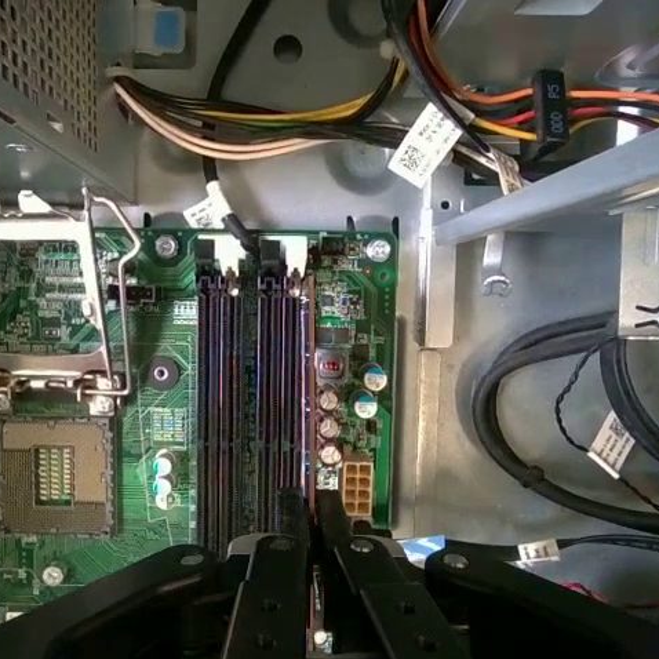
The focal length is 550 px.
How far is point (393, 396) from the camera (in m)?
0.190
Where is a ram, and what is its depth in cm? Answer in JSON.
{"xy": [309, 415], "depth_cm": 18.1}
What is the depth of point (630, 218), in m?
0.142
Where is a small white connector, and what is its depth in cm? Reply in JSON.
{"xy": [355, 483], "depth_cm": 18.1}
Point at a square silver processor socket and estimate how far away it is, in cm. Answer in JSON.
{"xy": [58, 476], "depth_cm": 19.0}
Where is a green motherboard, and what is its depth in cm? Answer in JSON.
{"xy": [163, 415], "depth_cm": 18.9}
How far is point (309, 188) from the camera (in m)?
0.193
